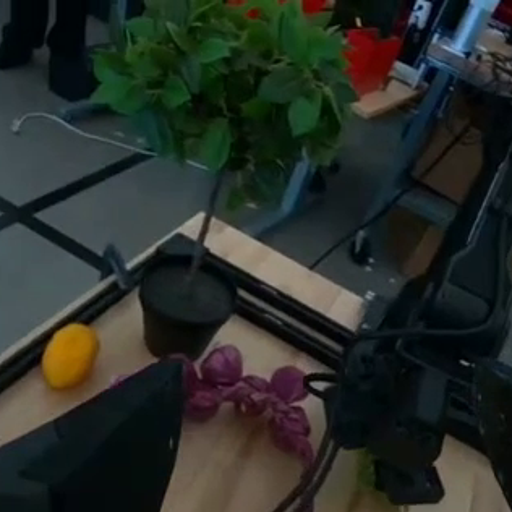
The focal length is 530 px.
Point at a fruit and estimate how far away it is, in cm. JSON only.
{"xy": [72, 349], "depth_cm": 58.0}
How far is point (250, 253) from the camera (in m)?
0.891
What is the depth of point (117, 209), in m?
2.312
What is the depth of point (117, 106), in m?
0.434
